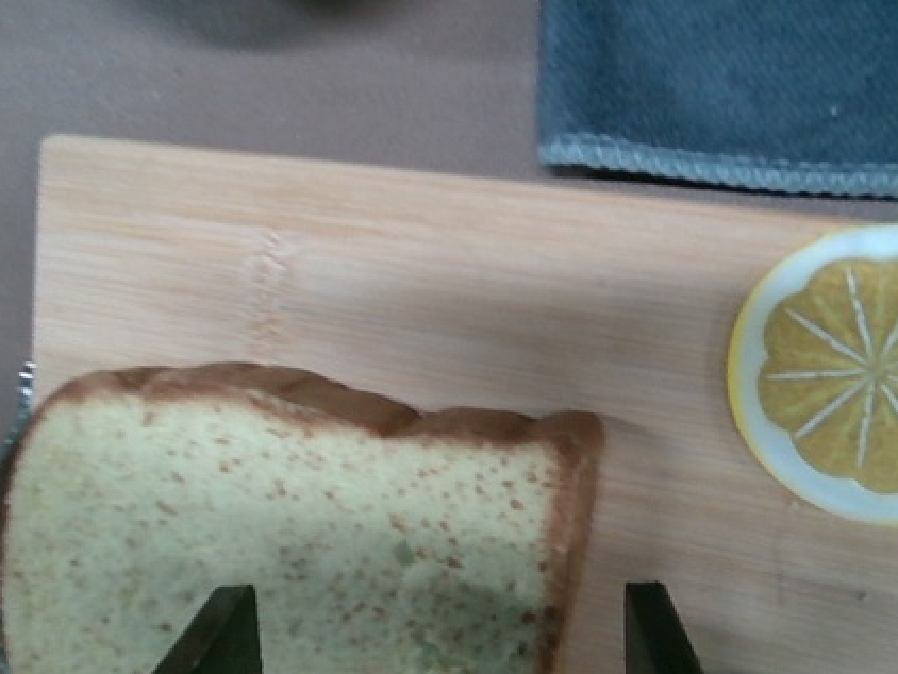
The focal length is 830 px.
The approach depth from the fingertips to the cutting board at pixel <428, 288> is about 3 centimeters.
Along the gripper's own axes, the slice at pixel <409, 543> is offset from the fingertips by 1 centimeter left, 1 centimeter up and 1 centimeter forward.
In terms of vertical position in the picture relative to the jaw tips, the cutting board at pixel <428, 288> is further up.
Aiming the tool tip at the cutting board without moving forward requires 0 centimeters left and 6 centimeters up.
